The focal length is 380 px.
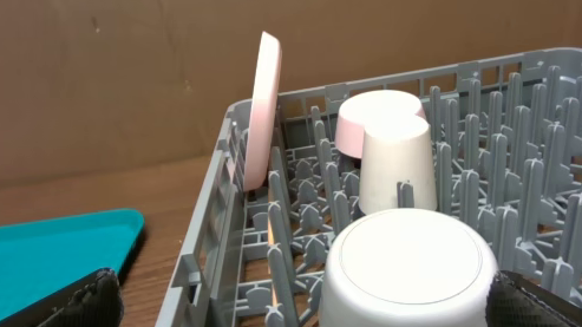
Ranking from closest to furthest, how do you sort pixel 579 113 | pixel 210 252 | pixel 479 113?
pixel 210 252
pixel 579 113
pixel 479 113

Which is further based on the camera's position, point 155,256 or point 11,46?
point 11,46

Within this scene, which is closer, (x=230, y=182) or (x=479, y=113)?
(x=230, y=182)

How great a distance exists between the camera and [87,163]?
65.1cm

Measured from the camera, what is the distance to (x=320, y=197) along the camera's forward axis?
44.3cm

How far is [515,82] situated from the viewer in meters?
0.507

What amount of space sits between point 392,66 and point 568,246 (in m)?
0.382

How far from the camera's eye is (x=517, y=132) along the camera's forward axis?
1.490 feet

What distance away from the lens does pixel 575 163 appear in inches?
16.61

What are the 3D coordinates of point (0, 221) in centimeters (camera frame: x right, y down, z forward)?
(-41.9, 8.3, 56.5)

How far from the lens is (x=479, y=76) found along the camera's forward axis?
1.692 feet

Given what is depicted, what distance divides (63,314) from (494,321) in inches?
3.73

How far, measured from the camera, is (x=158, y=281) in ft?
1.265

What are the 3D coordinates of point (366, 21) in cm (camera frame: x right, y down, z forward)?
(11.2, -20.9, 55.3)

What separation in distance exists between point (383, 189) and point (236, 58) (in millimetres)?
339

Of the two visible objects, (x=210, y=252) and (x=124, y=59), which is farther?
(x=124, y=59)

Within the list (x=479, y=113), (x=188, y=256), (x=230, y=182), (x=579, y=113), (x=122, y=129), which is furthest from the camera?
(x=122, y=129)

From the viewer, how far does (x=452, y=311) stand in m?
0.186

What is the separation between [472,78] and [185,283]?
0.466 m

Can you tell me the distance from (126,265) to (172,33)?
0.327 m

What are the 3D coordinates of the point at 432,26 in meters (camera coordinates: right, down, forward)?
(0.212, -0.205, 0.557)

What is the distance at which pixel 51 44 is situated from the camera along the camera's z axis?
55.6 cm

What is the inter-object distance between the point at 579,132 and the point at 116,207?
61.7cm
